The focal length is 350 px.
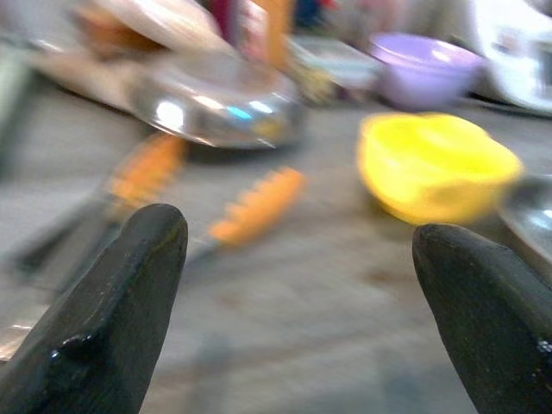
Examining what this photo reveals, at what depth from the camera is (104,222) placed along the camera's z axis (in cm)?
20.6

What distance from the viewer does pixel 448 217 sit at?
0.751 ft

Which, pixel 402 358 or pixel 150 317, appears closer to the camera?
pixel 150 317

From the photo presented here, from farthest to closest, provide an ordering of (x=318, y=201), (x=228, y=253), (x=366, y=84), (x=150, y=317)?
(x=366, y=84), (x=318, y=201), (x=228, y=253), (x=150, y=317)

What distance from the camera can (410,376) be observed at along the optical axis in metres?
0.161

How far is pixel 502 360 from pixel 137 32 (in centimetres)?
39.5

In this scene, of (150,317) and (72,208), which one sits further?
(72,208)

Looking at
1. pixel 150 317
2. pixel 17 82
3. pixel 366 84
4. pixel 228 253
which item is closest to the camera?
pixel 150 317

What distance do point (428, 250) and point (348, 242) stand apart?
0.140 metres

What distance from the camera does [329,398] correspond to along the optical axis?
0.489 ft

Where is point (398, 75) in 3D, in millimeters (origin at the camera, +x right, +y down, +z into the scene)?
(154, -171, 448)

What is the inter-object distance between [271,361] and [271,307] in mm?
30

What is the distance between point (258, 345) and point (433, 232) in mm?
106

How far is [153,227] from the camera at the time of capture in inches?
3.26

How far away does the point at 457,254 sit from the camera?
3.20 inches

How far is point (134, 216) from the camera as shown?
0.297 feet

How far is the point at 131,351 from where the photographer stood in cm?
6.5

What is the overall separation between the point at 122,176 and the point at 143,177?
0.014m

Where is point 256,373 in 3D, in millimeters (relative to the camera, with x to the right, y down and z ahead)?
(-10, 73, 155)

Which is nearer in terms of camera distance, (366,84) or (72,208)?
(72,208)

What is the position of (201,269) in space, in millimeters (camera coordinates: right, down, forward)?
(-44, 35, 197)

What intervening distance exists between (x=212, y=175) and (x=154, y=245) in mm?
208

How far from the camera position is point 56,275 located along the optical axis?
177 mm
